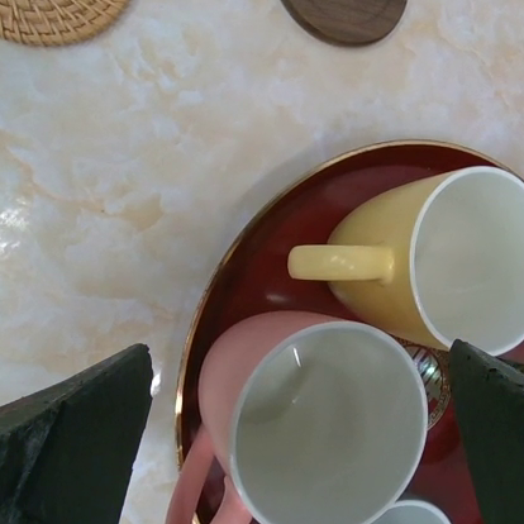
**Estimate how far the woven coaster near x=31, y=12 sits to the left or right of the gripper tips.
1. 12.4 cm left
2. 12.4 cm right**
1. 12.4 cm left

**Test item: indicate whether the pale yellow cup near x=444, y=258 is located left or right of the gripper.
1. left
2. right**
2. right

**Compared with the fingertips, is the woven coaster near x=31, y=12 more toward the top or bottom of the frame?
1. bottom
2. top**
2. top

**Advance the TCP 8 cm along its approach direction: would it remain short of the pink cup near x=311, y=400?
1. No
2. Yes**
1. No

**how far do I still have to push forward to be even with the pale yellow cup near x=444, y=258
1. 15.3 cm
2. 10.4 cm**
2. 10.4 cm

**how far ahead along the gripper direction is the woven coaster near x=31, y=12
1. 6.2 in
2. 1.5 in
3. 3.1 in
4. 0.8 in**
1. 6.2 in

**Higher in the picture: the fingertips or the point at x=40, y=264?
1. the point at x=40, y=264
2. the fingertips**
1. the point at x=40, y=264

